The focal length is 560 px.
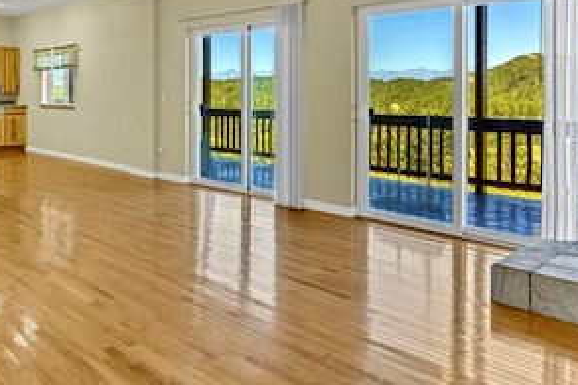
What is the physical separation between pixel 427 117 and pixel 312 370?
3.24m

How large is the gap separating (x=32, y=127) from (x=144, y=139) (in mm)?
3687

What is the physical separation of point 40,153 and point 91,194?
4215mm

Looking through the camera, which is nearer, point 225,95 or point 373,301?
point 373,301

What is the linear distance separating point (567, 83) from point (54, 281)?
377cm

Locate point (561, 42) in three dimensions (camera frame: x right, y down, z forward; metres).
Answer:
(1.86, -1.09, 4.40)

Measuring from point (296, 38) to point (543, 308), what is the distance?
11.2ft

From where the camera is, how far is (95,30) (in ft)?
27.2

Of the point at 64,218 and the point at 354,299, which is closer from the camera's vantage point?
the point at 354,299

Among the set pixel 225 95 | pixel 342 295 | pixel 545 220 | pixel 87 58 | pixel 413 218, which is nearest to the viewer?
pixel 342 295

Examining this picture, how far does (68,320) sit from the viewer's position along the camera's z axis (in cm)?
293

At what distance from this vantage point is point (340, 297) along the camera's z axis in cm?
363

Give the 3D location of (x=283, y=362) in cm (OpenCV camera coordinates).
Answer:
(-6, 75, 274)

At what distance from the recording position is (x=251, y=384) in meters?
2.52

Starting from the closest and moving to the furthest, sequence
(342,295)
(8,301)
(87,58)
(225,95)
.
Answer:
(8,301), (342,295), (225,95), (87,58)

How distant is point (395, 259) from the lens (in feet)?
14.7

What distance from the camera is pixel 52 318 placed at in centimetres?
293

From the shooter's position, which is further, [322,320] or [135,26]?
[135,26]

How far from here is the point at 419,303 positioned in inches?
143

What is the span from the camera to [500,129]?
5245 mm

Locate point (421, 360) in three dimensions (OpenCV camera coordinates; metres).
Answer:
(0.56, 0.74, 2.91)

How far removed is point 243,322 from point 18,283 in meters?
1.45

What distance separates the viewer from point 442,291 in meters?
3.88
